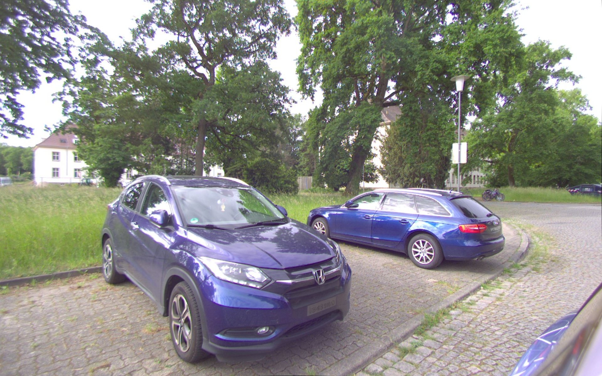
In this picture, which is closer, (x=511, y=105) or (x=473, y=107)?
(x=473, y=107)

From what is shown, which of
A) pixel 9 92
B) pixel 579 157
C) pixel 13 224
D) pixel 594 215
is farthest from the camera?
pixel 579 157

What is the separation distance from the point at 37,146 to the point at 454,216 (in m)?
93.1

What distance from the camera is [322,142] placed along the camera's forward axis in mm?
31296

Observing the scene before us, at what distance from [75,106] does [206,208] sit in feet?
158

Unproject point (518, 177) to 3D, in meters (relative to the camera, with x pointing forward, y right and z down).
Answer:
(45.98, 32.73, -1.04)

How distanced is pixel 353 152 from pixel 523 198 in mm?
19176

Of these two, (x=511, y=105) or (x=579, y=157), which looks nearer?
(x=511, y=105)

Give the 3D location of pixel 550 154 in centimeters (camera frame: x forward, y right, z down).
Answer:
(4639, 3775, -434)

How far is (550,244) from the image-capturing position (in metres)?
8.36

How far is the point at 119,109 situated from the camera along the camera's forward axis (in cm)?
2066

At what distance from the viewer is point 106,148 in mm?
38850

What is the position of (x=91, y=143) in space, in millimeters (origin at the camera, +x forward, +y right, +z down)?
(44925, -29624, -5600)

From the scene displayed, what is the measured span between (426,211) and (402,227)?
0.57 metres

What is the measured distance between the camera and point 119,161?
1545 inches

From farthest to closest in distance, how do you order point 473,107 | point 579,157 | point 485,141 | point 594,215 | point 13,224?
point 579,157 → point 485,141 → point 473,107 → point 594,215 → point 13,224

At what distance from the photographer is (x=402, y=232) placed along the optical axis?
624cm

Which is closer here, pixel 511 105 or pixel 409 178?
pixel 409 178

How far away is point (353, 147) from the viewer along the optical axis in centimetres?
2240

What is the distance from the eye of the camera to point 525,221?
523 inches

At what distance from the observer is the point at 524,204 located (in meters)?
23.8

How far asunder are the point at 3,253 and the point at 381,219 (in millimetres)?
6634

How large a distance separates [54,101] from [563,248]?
54.0 meters
